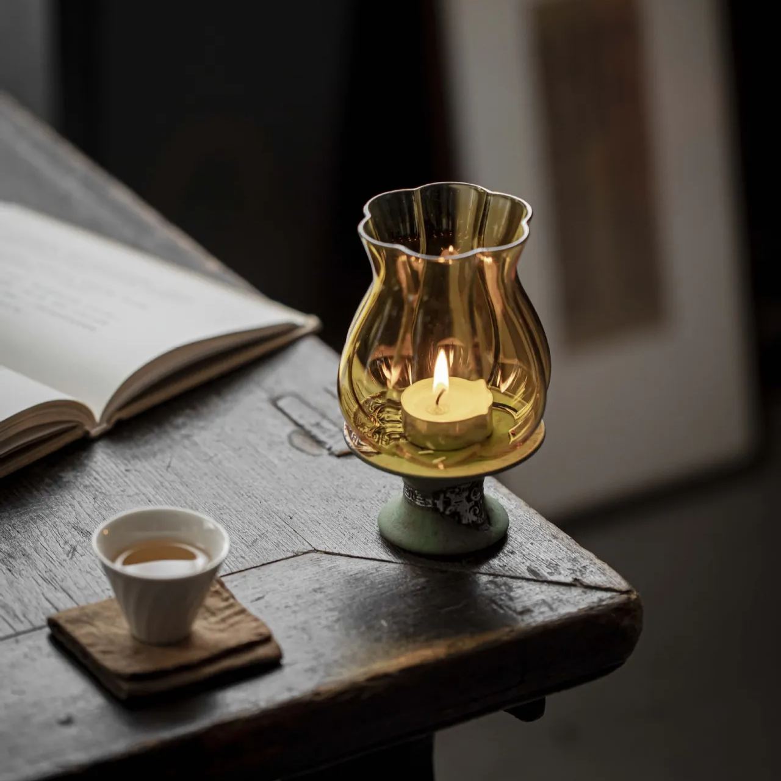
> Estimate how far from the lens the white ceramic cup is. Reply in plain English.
Its depth is about 75.1 centimetres.
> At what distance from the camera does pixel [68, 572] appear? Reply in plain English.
The depth is 83.6 centimetres.
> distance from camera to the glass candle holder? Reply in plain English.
Depth: 83.0 centimetres.
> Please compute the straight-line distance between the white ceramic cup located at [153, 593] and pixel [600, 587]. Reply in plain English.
Approximately 19.1 centimetres.
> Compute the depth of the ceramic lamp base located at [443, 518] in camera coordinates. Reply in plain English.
Roughly 83.4 centimetres from the viewpoint.
